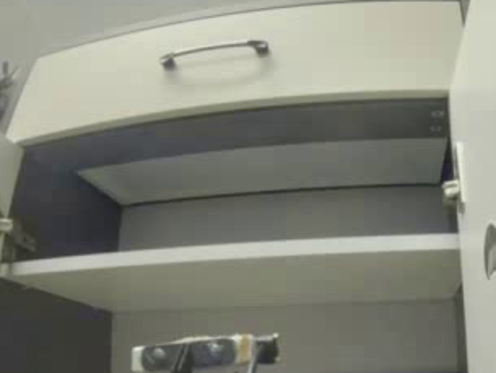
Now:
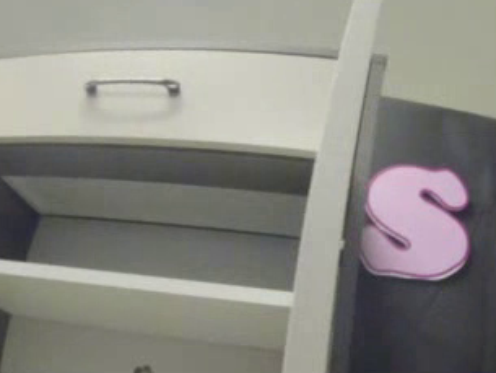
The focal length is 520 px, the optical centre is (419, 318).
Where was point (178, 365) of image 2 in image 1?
[300, 332]
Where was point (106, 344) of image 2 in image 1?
[220, 324]
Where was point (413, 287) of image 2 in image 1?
out of view
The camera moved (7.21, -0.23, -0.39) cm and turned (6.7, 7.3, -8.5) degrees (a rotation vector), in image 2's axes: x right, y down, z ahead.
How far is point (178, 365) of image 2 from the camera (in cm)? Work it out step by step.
Match in image 1: (300, 332)
Lens distortion: too large to triangulate
Estimated depth ~ 60.1 cm
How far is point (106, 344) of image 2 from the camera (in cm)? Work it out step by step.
Match in image 1: (220, 324)
Lens distortion: too large to triangulate
Estimated depth ~ 58.7 cm
